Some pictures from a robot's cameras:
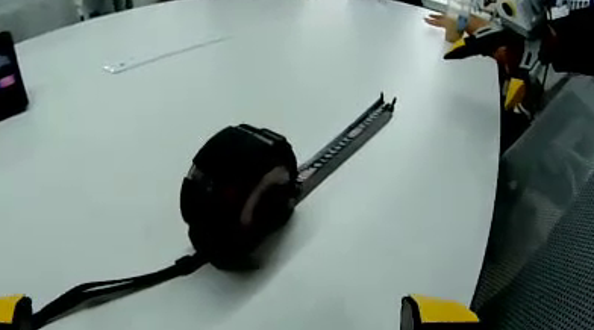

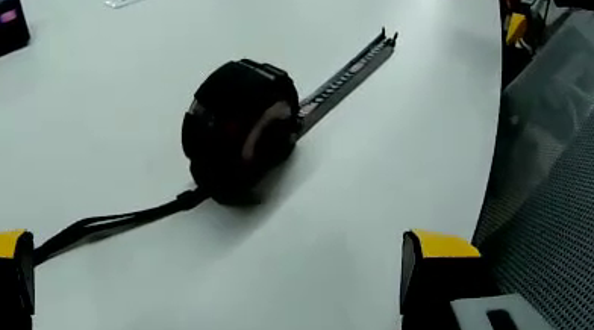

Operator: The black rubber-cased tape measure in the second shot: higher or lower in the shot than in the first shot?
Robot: higher
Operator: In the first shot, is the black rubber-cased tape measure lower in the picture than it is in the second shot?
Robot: yes
